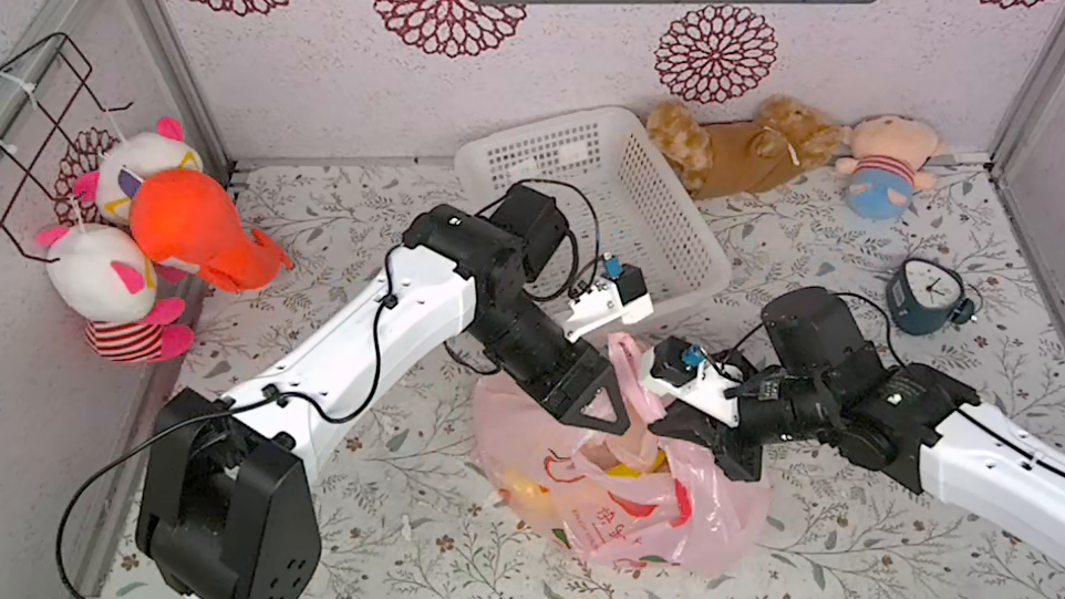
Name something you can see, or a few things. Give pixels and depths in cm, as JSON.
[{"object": "small doll blue outfit", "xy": [887, 164], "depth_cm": 114.2}, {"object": "brown teddy bear", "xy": [772, 151], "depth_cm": 109.1}, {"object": "red plush toy", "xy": [197, 221], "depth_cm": 88.8}, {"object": "black wire rack", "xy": [6, 158], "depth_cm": 76.4}]
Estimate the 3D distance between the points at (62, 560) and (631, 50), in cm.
89.2
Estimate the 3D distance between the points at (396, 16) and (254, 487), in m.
0.78
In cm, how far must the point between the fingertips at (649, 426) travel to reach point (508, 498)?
21.6
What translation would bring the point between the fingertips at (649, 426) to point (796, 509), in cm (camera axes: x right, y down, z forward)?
17.2, 11.9, 12.5
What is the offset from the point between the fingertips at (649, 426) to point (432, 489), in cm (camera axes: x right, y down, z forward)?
-22.9, 10.2, 14.1
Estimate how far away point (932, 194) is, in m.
1.20
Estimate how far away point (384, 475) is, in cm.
92.9
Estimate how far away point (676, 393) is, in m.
0.68
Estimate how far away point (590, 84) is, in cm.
118.2
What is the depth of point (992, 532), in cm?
88.5
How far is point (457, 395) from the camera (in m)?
0.99
